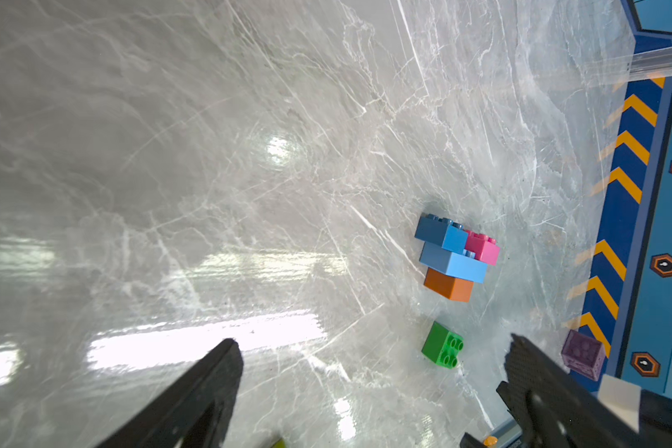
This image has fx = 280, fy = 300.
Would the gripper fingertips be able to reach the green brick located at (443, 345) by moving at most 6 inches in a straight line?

No

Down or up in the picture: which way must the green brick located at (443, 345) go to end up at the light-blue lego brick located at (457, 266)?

Up

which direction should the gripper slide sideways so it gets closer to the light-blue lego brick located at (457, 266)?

Right

